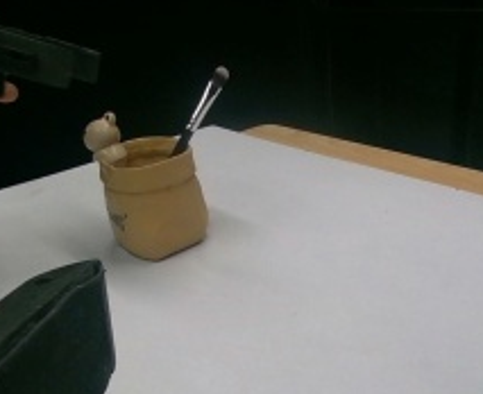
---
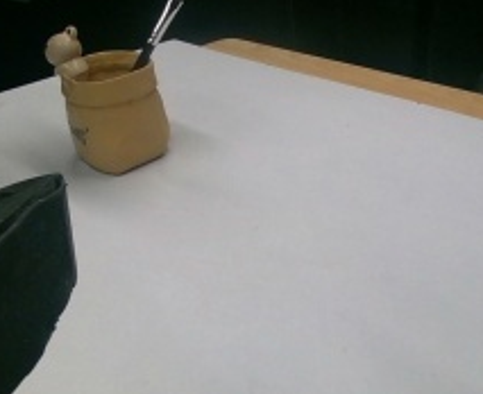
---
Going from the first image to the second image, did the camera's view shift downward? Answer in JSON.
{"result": "yes"}
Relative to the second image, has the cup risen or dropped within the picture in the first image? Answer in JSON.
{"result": "dropped"}
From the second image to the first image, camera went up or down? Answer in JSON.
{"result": "up"}
